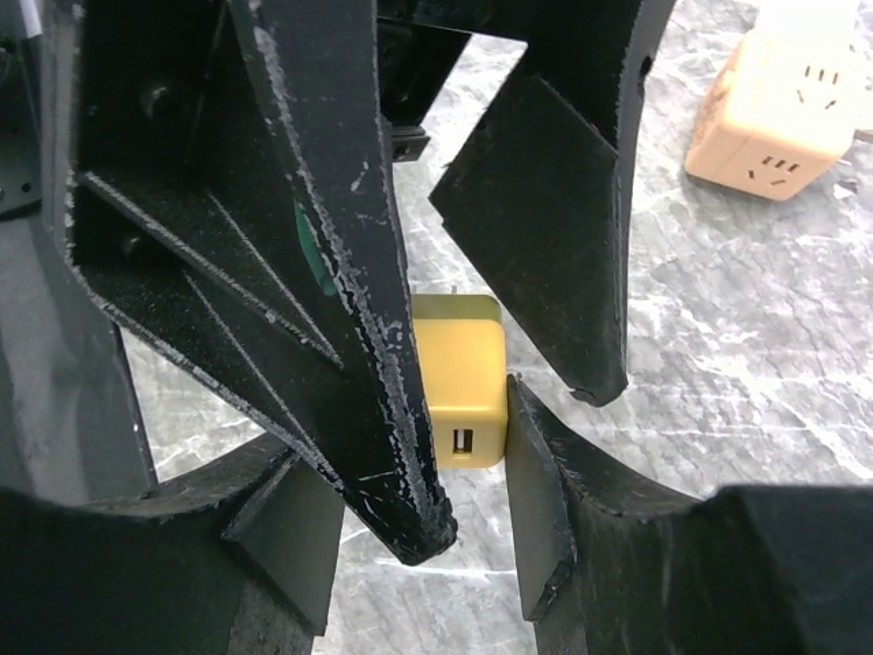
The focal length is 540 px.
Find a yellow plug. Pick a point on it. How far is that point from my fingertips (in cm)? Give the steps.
Where the fingertips would meet: pixel (427, 391), depth ≈ 14.9 cm
Yellow plug: pixel (459, 328), depth ≈ 14.1 cm
Forward = object depth - fingertip depth = 14.1 - 14.9 = -0.8 cm
Right of the fingertips ≈ 0.9 cm
Down from the fingertips ≈ -1.8 cm
Total distance = √(forward² + right² + down²) = √((-0.8)² + 0.9² + (-1.8)²) = 2.2 cm
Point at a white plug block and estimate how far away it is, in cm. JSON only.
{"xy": [780, 109], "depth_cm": 24.3}
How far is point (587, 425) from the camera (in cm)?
28.5
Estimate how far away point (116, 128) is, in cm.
7.6
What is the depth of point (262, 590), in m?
0.076
